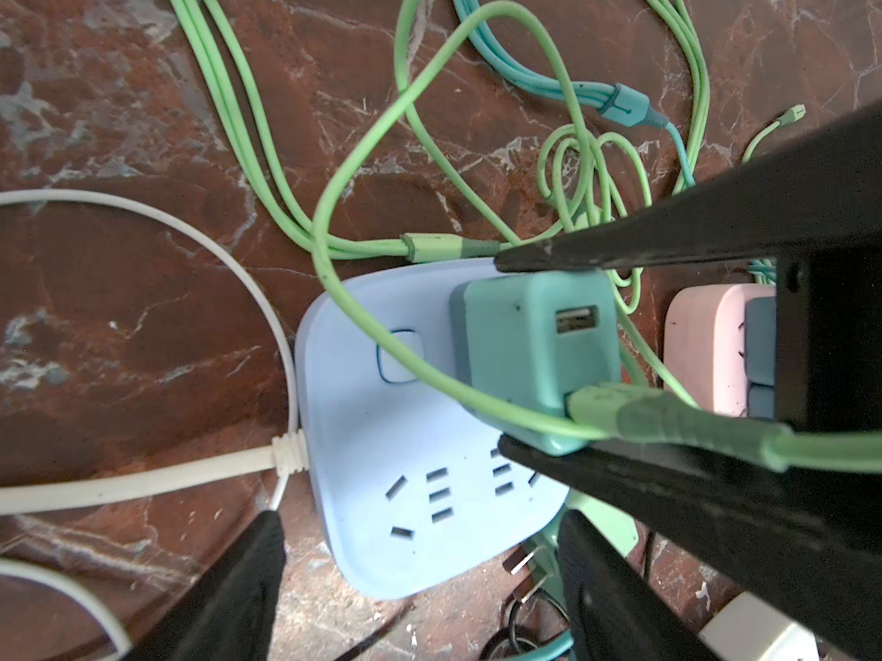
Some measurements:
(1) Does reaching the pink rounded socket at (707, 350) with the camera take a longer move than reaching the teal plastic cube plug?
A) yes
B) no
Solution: A
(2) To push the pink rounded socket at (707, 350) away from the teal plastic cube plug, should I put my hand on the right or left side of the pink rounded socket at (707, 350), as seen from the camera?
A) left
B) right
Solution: A
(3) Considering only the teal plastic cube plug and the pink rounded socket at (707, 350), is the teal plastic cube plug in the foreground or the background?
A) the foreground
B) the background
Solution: A
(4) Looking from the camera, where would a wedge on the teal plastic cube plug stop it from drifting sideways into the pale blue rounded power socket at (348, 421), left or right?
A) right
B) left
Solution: B
